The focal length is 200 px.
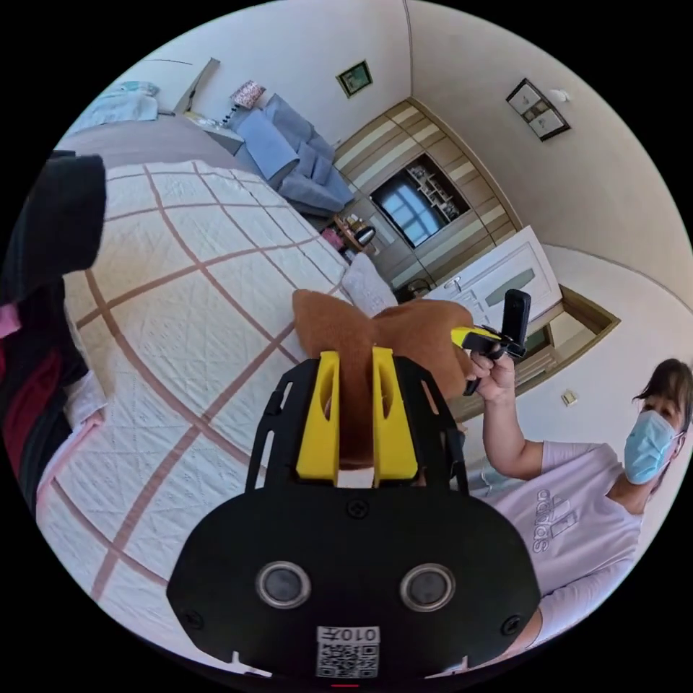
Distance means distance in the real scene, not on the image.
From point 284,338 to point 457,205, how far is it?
154.19 inches

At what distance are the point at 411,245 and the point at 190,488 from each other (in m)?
3.81

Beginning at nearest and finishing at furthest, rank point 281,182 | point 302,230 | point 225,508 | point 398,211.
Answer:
point 225,508 < point 302,230 < point 281,182 < point 398,211

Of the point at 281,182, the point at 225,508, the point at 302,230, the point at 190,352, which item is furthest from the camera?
the point at 281,182

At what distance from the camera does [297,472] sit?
0.06m

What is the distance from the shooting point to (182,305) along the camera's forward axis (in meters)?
0.22

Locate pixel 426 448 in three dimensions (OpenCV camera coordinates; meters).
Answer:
(0.029, 0.035, 0.067)

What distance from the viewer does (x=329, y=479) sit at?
60 millimetres

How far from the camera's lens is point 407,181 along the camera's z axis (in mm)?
2614

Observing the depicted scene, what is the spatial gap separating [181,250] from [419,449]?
1.395ft

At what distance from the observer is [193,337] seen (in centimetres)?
22.2

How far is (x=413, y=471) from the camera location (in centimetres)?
6.1

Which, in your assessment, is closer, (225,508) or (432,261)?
(225,508)

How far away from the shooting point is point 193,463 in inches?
6.07

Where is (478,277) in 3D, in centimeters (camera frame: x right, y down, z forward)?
(131.8, -77.5, 173.3)

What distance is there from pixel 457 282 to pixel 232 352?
2.14 m

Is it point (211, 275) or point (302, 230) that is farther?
point (302, 230)

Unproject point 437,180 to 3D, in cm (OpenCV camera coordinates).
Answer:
(151.6, -296.9, 251.6)

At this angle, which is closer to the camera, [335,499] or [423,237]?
[335,499]

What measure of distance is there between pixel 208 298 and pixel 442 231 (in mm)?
3749

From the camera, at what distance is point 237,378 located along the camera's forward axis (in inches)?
9.80

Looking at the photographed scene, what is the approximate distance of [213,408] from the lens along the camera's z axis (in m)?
0.20

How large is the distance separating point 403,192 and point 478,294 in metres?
2.35
